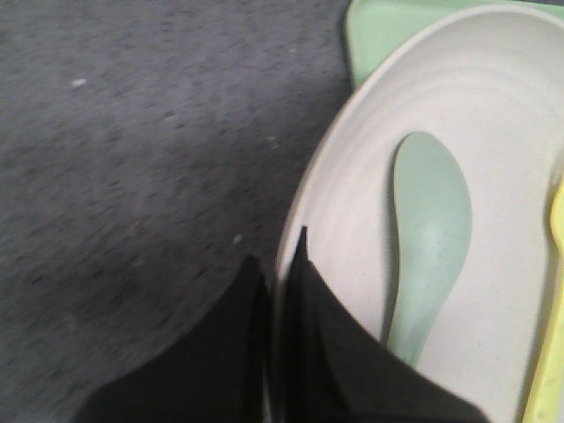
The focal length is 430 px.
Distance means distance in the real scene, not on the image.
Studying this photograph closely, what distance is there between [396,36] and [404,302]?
0.677ft

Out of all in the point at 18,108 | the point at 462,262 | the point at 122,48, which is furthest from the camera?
the point at 122,48

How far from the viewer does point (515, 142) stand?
0.202 metres

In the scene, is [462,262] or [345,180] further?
[462,262]

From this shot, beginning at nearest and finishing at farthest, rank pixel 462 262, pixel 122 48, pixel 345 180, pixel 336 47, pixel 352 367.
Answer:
pixel 352 367 < pixel 345 180 < pixel 462 262 < pixel 122 48 < pixel 336 47

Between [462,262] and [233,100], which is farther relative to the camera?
[233,100]

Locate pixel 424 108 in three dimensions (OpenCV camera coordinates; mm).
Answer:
(58, -34, 177)

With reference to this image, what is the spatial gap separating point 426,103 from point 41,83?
190 mm

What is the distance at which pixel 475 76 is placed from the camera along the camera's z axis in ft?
0.594

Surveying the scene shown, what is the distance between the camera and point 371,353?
7.5cm

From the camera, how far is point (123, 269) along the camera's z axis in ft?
0.705

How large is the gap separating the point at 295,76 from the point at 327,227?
6.03 inches

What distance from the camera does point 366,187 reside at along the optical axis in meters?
0.169

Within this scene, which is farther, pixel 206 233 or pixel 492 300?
pixel 206 233

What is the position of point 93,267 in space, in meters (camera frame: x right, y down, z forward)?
(-0.091, 0.037, 0.211)

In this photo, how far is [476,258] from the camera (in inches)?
7.84

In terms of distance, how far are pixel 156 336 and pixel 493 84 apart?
7.62 inches

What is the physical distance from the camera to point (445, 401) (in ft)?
0.203

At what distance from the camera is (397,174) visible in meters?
0.177

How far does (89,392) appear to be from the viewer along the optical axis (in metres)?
0.197

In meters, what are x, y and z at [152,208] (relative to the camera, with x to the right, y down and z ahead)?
(-0.068, 0.009, 0.227)

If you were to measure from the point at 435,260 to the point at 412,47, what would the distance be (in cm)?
9.1

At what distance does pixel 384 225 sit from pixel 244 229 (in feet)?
0.296
